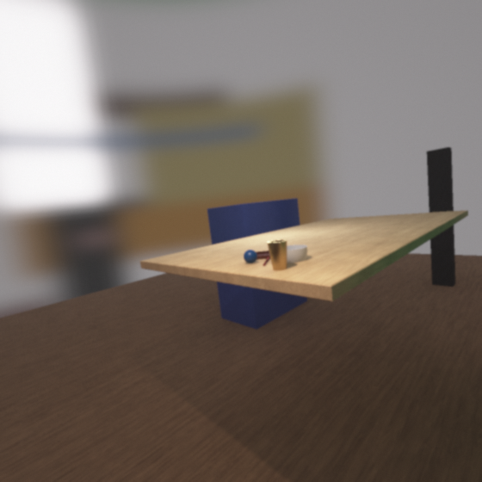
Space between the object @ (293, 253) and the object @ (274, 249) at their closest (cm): 3.7
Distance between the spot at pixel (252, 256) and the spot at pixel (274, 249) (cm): 12.3
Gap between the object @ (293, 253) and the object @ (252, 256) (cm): 5.7
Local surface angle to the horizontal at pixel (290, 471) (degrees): 0
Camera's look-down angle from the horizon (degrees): 7
